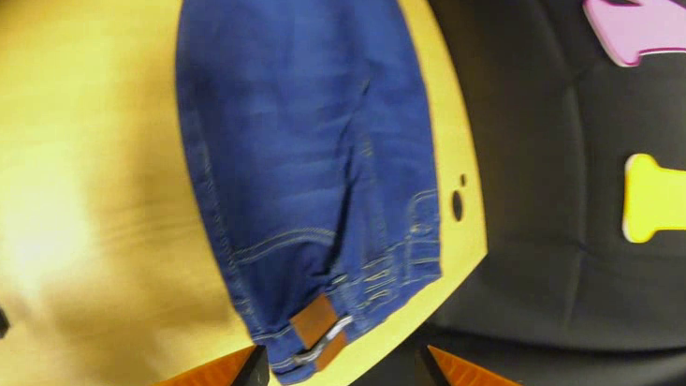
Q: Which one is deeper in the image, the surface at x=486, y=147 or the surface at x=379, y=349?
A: surface at x=486, y=147
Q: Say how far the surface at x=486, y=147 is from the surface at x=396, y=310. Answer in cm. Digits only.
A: 44.0
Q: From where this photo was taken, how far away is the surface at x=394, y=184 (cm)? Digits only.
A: 31.9
